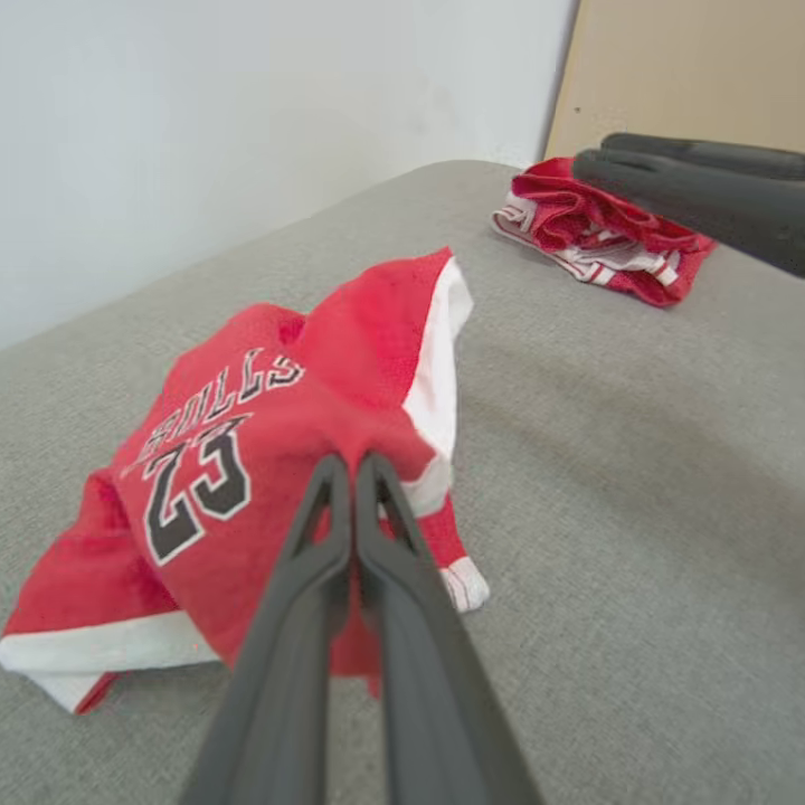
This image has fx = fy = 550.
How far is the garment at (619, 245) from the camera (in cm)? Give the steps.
Real span ≈ 14.4 cm
Edge pixels: (512, 183), (691, 287)
Apparent span = √((691 - 512)² + (287 - 183)²) = 207 px
Distance = focal length × real span / apparent span = 550 × 14.4 / 207 = 38.3 cm
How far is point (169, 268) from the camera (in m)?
0.701
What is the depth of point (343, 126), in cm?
81.8
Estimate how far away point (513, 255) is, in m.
0.422
